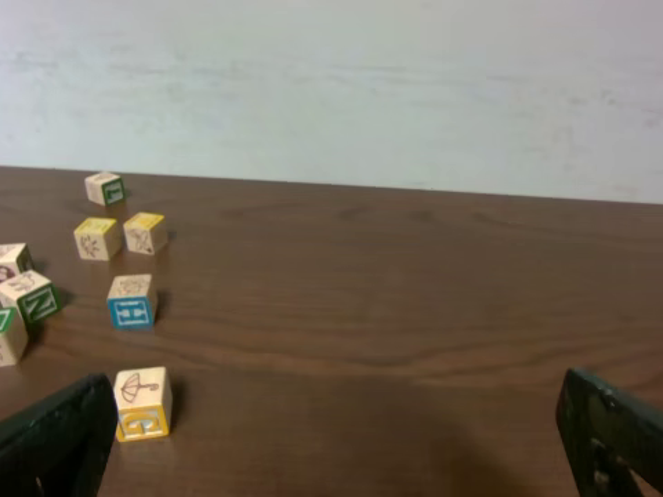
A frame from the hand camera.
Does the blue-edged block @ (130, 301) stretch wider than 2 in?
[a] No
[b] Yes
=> a
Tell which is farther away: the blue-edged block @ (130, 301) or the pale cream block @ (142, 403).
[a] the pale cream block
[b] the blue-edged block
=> b
